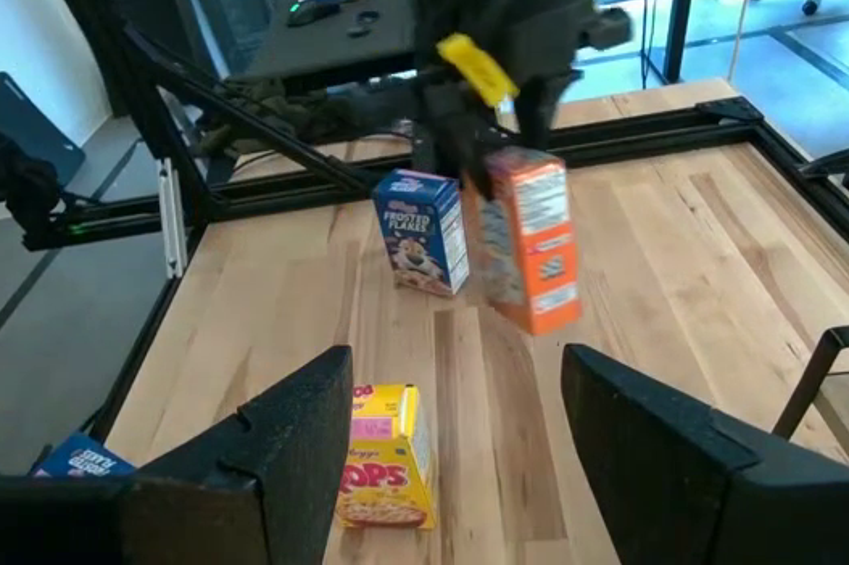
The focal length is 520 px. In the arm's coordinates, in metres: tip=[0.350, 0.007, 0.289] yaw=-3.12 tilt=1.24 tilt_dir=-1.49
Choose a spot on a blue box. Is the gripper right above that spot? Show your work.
Blue box: pixel (79, 459)
Spot straight below the gripper: below the picture
Error right in the picture ≈ -0.256 m
Error up in the picture ≈ 0.104 m
Picture right, in the arm's axes = (cos(yaw), sin(yaw)) = (cos(-3.12), sin(-3.12)) = (-1.000, -0.022)
Picture up, in the arm's axes = (-sin(yaw), cos(yaw)) = (0.022, -1.000)
Move = error right * picture right + error up * picture up = -0.256 * (-1.000, -0.022) + 0.104 * (0.022, -1.000) = (0.258, -0.098) m
Goal = tip + move = (0.350, 0.007) + (0.258, -0.098) = (0.608, -0.091) m
Distance to move = sqrt(0.258^2 + (-0.098)^2) = 0.276 m
Lined up (within 0.02 m)? 0.276 >= 0.02, so no
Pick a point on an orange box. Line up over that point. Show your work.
Orange box: pixel (521, 224)
Spot straight below the gripper: below the picture
Error right in the picture ≈ 0.039 m
Error up in the picture ≈ 0.214 m
Picture right, in the arm's axes = (cos(yaw), sin(yaw)) = (cos(-3.12), sin(-3.12)) = (-1.000, -0.022)
Picture up, in the arm's axes = (-sin(yaw), cos(yaw)) = (0.022, -1.000)
Move = error right * picture right + error up * picture up = 0.039 * (-1.000, -0.022) + 0.214 * (0.022, -1.000) = (-0.034, -0.215) m
Goal = tip + move = (0.350, 0.007) + (-0.034, -0.215) = (0.316, -0.208) m
Distance to move = sqrt((-0.034)^2 + (-0.215)^2) = 0.218 m
Lined up already (within 0.02 m)? 0.218 >= 0.02, so no
